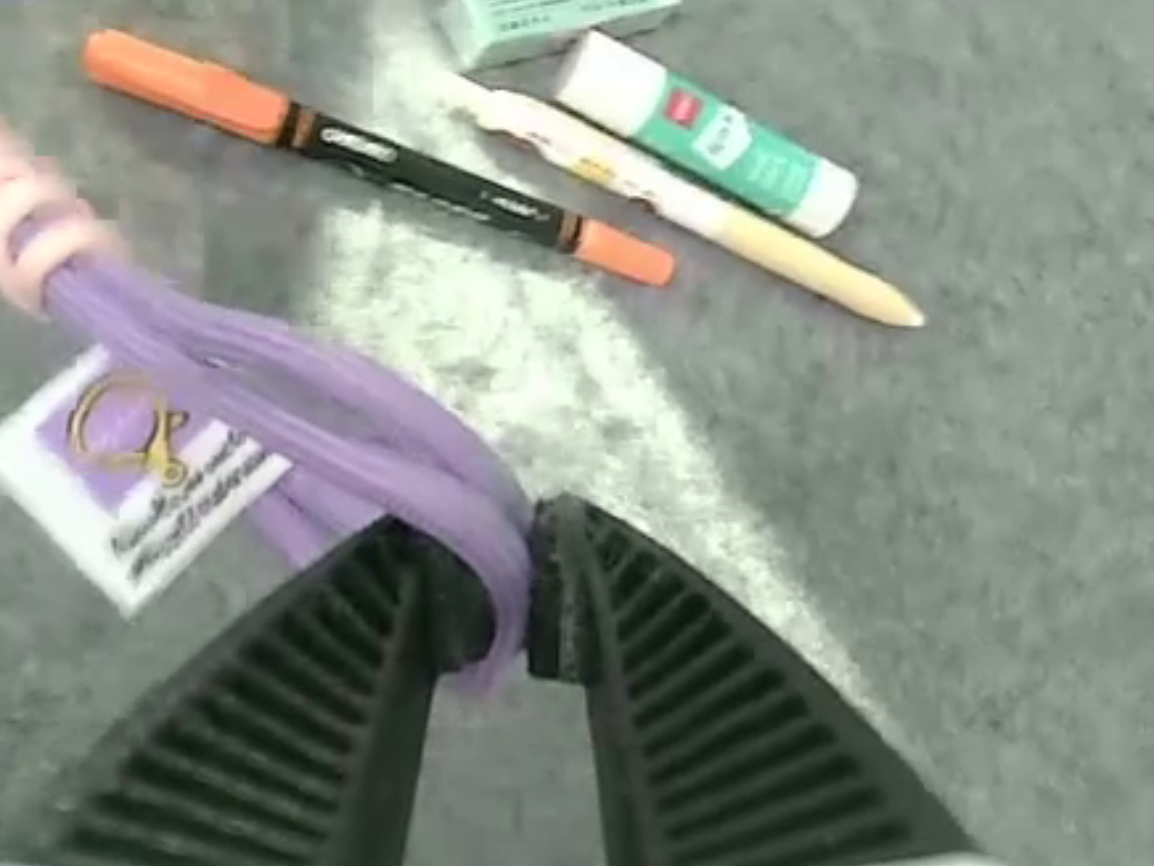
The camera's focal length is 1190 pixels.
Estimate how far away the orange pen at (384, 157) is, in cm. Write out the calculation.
True size ≈ 13.9 cm
Edge pixels: (87, 48), (673, 264)
Size in the image = √((673 - 87)² + (264 - 48)²) = 625 px
Depth = focal length · true size / size in the image = 1190 · 13.9 / 625 = 26.5 cm
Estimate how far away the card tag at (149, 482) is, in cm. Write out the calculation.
True size ≈ 4.4 cm
Edge pixels: (49, 385), (210, 542)
Size in the image = √((210 - 49)² + (542 - 385)²) = 225 px
Depth = focal length · true size / size in the image = 1190 · 4.4 / 225 = 23.3 cm
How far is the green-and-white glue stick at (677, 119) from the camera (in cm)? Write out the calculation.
True size ≈ 8.3 cm
Edge pixels: (568, 60), (845, 211)
Size in the image = √((845 - 568)² + (211 - 60)²) = 315 px
Depth = focal length · true size / size in the image = 1190 · 8.3 / 315 = 31.4 cm
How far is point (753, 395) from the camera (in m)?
0.31
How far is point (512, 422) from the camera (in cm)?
27.7
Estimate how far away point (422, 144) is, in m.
0.28
